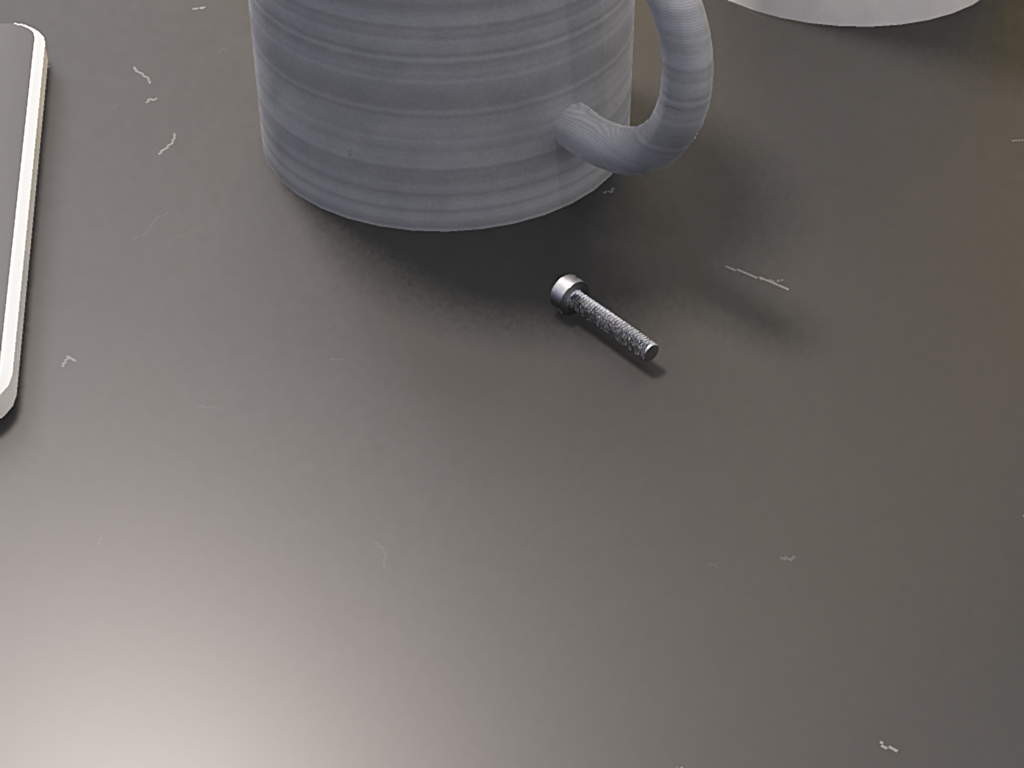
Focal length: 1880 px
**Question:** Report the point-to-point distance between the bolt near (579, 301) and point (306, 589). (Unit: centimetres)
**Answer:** Approximately 8.9 cm

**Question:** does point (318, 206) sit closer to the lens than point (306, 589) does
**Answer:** No

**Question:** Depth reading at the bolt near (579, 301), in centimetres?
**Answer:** Approximately 37.4 cm

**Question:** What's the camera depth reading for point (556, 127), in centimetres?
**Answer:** Approximately 39.5 cm

